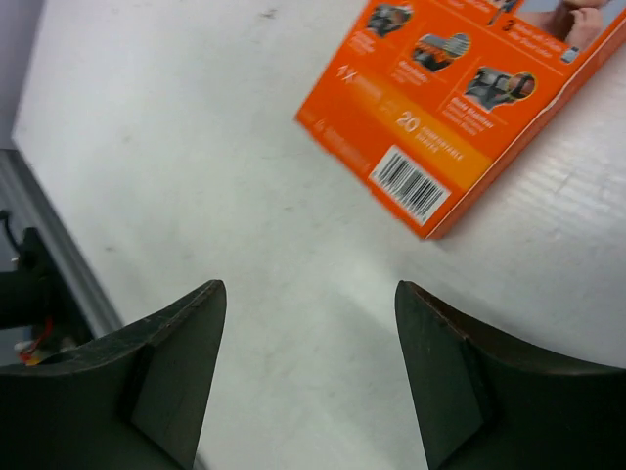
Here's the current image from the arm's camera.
The scene depth at the point at x=160, y=403 is 8.8 cm.
Looking at the point at x=303, y=380 and the point at x=605, y=42, what sits nearer the lens is the point at x=605, y=42.
The estimated depth of the point at x=368, y=396 from the camera is 20.5 cm.
In this image, the depth of the point at x=151, y=296 is roughly 32.8 cm.
The segment joining the point at x=605, y=42 and the point at x=160, y=403 has a length of 17.7 cm.
As for the point at x=244, y=395 and the point at x=141, y=105, the farther away is the point at x=141, y=105.
